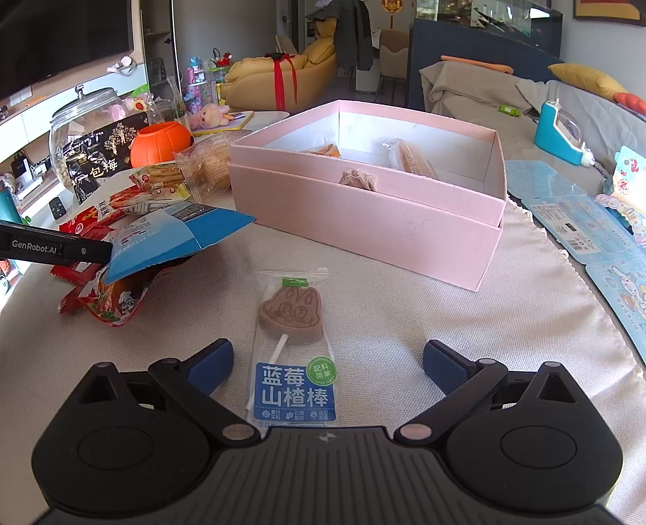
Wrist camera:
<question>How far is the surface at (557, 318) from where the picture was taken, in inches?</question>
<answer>around 6.2 in</answer>
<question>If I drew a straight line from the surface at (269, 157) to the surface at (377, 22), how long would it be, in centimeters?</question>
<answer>around 512.3 cm</answer>
